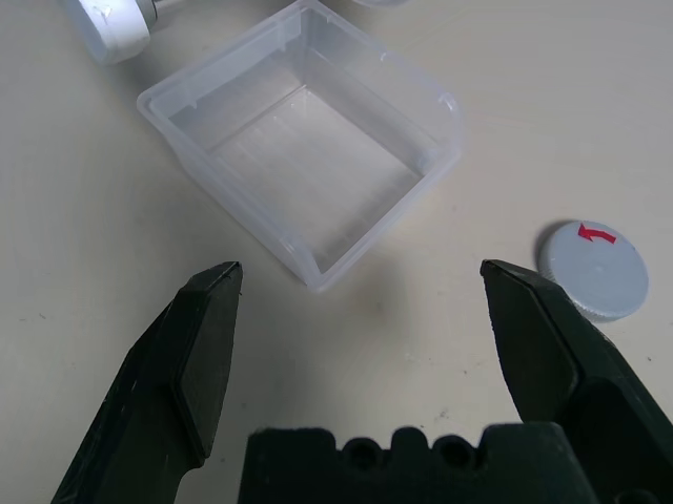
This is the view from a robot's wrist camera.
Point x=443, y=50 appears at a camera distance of 25.9 cm.
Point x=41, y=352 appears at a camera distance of 16.6 cm.
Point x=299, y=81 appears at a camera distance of 23.8 cm.
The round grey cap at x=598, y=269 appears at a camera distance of 19.7 cm.
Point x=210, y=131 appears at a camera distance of 21.6 cm.
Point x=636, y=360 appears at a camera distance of 18.3 cm.
